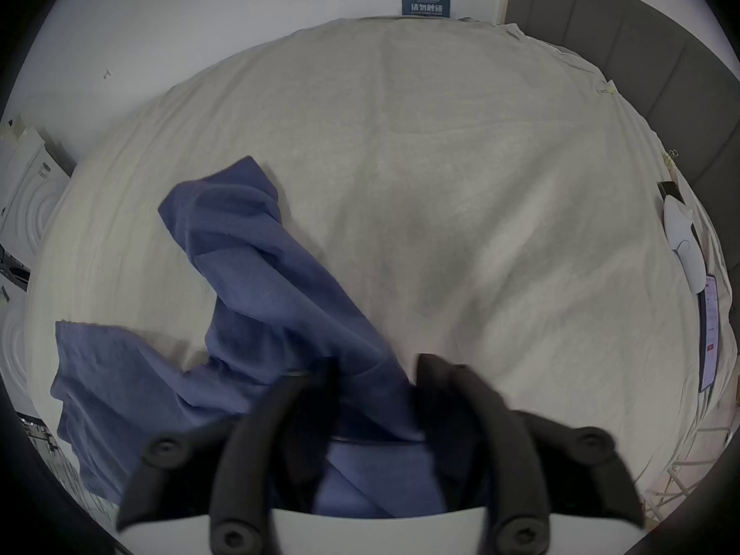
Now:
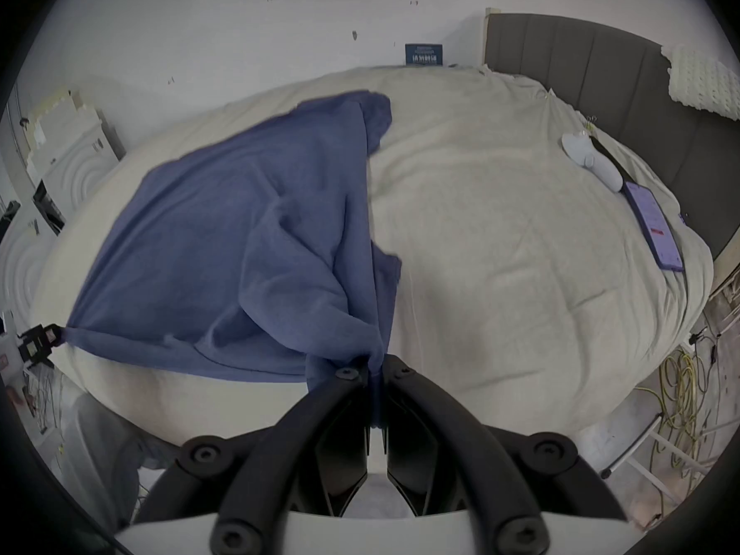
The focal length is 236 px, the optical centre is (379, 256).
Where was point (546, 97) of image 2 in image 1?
[610, 93]
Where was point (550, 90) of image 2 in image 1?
[610, 82]
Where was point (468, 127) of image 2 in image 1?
[568, 184]
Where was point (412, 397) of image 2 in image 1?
on the gripper
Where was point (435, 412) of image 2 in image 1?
on the gripper
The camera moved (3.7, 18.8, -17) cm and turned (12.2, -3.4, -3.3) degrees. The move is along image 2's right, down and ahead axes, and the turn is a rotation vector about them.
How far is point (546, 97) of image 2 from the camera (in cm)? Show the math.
Same point in image 1: (610, 93)
Lens distortion: too large to triangulate
Depth by eye ≈ 43.0 cm
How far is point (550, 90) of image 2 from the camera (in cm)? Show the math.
Same point in image 1: (610, 82)
Lens distortion: too large to triangulate
Depth by eye ≈ 44.6 cm
